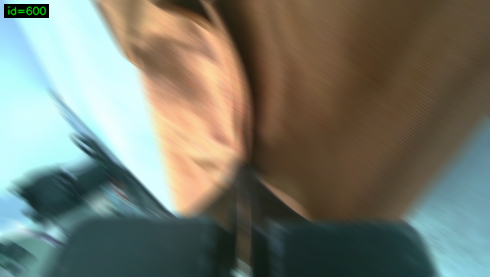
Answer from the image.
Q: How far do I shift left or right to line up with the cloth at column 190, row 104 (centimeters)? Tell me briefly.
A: Estimate: 3.1 cm left.
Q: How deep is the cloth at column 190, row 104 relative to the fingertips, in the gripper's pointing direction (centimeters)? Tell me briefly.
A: Roughly 2.6 cm ahead of the tips.
